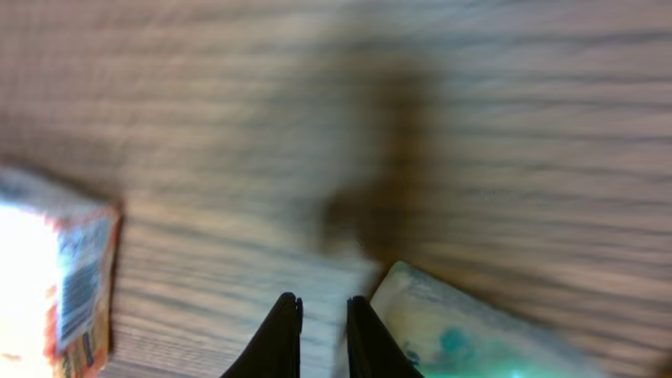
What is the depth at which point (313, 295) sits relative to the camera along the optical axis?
0.118 meters

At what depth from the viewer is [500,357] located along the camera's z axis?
109 mm

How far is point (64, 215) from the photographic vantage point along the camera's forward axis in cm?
10.2

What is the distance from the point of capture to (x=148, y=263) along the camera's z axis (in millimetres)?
125

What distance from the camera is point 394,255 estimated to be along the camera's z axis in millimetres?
110

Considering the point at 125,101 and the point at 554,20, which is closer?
the point at 554,20

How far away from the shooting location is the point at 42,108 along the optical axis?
0.116m

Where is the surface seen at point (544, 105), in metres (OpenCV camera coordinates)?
(0.058, -0.023, 0.093)

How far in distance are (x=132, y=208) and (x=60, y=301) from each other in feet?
0.114

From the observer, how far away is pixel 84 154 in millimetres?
118

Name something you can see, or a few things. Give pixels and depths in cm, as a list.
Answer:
- orange carton (53, 284): 10.1 cm
- packet (462, 331): 10.9 cm

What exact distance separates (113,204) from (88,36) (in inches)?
2.20

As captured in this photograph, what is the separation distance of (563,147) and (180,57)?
0.116 meters

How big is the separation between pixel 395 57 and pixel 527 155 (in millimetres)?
47

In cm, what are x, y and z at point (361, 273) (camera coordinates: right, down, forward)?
(1.0, 2.9, 11.4)

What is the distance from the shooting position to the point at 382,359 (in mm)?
60

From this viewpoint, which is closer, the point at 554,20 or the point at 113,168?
the point at 554,20
